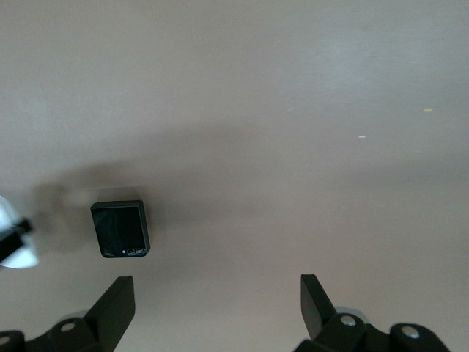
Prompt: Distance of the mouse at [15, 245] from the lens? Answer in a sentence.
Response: The z-distance from the camera to the mouse at [15, 245] is 393 mm.

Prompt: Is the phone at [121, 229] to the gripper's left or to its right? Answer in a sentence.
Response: To grasp the phone at [121, 229], the jaws have to slide left.

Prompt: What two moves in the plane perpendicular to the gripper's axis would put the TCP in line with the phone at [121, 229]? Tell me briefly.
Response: Move 150 mm to the left and 42 mm down.

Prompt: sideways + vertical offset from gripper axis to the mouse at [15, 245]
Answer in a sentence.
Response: The gripper should go 296 mm to the left and 62 mm down.

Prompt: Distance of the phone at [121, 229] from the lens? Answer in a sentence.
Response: The picture puts the phone at [121, 229] at a depth of 400 mm.

